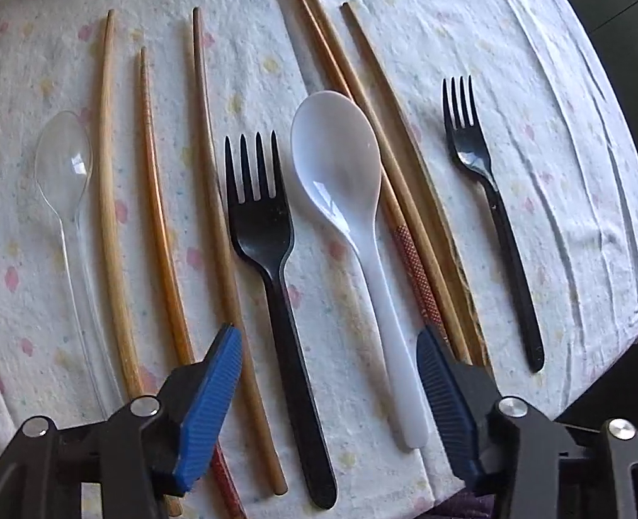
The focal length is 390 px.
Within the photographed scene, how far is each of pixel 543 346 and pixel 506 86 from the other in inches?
6.40

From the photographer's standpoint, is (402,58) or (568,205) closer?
(402,58)

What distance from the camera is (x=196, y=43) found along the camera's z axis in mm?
156

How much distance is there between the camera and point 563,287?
205 mm

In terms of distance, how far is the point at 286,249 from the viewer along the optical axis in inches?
6.35

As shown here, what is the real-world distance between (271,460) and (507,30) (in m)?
0.298

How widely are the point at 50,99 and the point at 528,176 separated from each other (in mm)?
262

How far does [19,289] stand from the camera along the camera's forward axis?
13.1 cm

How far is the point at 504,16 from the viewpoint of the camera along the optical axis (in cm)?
21.7

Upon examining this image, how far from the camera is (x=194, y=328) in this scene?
0.496ft

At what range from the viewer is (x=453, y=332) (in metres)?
0.175

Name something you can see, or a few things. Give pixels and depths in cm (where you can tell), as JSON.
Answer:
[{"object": "black fork", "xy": [264, 228], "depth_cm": 16.0}, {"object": "white spoon", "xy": [342, 178], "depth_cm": 16.8}, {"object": "clear spoon", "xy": [65, 165]}]

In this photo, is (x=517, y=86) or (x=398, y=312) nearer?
(x=398, y=312)

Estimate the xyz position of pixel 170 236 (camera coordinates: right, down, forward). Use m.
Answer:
(-0.061, -0.009, 0.152)

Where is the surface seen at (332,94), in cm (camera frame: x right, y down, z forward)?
(0.5, -7.0, 15.6)

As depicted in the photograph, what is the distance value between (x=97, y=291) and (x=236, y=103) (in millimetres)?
102

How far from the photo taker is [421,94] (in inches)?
7.44

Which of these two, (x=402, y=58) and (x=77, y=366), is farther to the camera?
(x=402, y=58)
